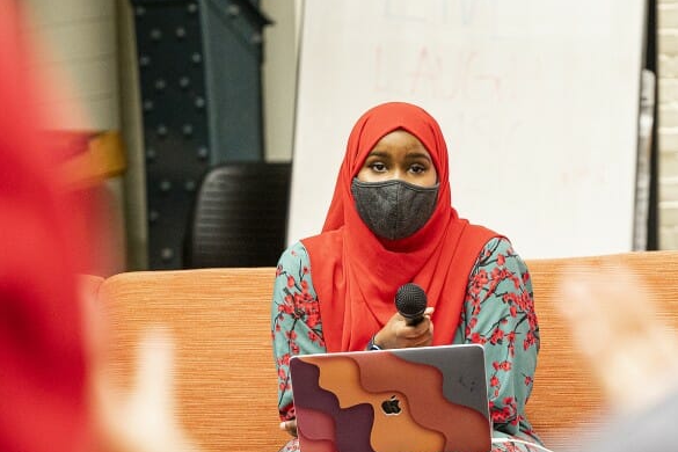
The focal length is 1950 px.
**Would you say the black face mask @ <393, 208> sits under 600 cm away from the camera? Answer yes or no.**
yes

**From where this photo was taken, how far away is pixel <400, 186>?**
I'd estimate 343.3 cm.

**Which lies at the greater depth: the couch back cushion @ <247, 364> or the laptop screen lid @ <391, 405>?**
I think the couch back cushion.

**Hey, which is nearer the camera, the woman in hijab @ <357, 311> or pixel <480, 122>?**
The nearer one is the woman in hijab @ <357, 311>.

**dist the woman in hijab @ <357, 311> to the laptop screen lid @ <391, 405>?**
I'd say 48.4 cm.

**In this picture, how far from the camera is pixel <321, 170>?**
Looks like 419.5 cm.

